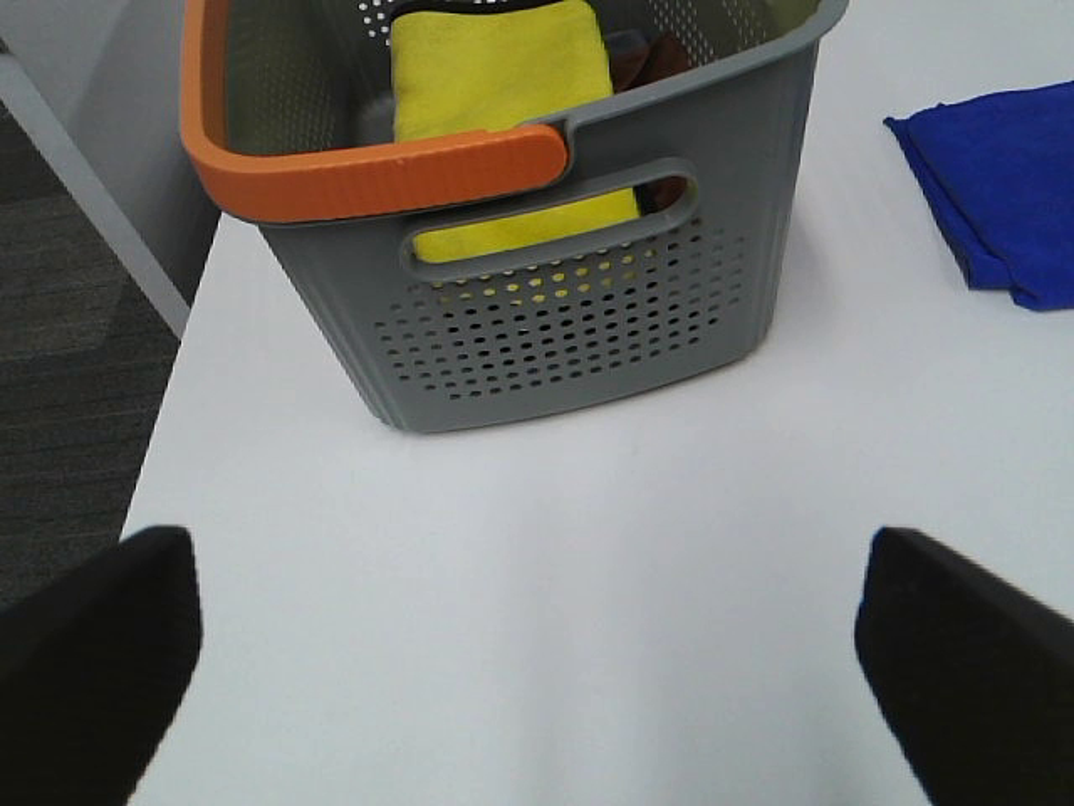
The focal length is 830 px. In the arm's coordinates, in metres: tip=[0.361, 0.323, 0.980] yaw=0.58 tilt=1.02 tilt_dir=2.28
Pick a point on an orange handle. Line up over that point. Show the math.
Orange handle: at (371, 168)
Going straight down, the gripper lands: below the picture
Error right in the picture ≈ -0.065 m
Error up in the picture ≈ 0.173 m
Picture right, in the arm's axes = (cos(yaw), sin(yaw)) = (cos(0.58), sin(0.58)) = (0.836, 0.548)
Picture up, in the arm's axes = (-sin(yaw), cos(yaw)) = (-0.548, 0.836)
Move = error right × picture right + error up × picture up = -0.065 × (0.836, 0.548) + 0.173 × (-0.548, 0.836) = (-0.149, 0.109) m
Target = tip + move = (0.361, 0.323) + (-0.149, 0.109) = (0.212, 0.432) m
Length of the move = √((-0.149)² + 0.109²) = 0.185 m
Already lined up (within 0.02 m)? 0.185 ≥ 0.02, so no
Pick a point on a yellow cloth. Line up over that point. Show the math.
Yellow cloth: at (495, 86)
Going straight down, the gripper lands: below the picture
Error right in the picture ≈ -0.057 m
Error up in the picture ≈ 0.393 m
Picture right, in the arm's axes = (cos(yaw), sin(yaw)) = (cos(0.58), sin(0.58)) = (0.836, 0.548)
Picture up, in the arm's axes = (-sin(yaw), cos(yaw)) = (-0.548, 0.836)
Move = error right × picture right + error up × picture up = -0.057 × (0.836, 0.548) + 0.393 × (-0.548, 0.836) = (-0.263, 0.297) m
Target = tip + move = (0.361, 0.323) + (-0.263, 0.297) = (0.098, 0.620) m
Length of the move = √((-0.263)² + 0.297²) = 0.397 m
Already lined up (within 0.02 m)? 0.397 ≥ 0.02, so no
